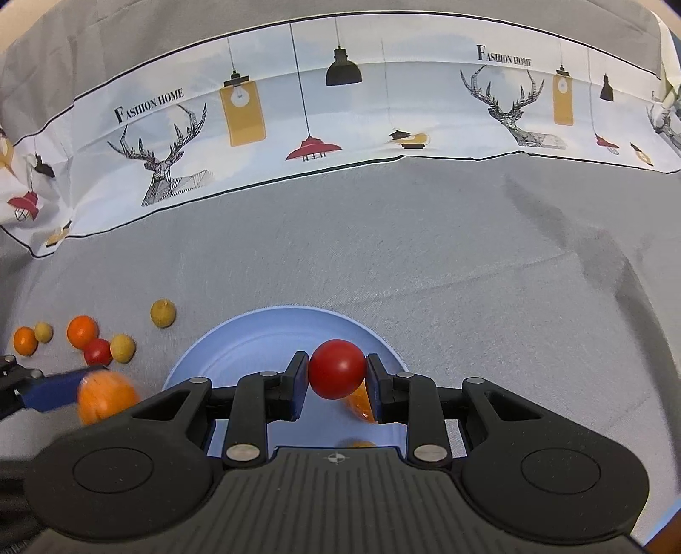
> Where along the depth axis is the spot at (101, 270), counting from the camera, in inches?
13.6 inches
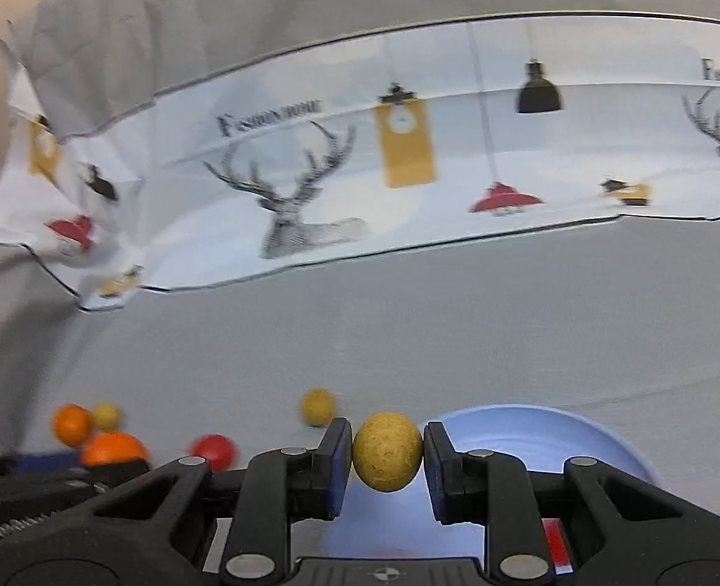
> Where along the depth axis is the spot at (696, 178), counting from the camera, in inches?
18.1 inches
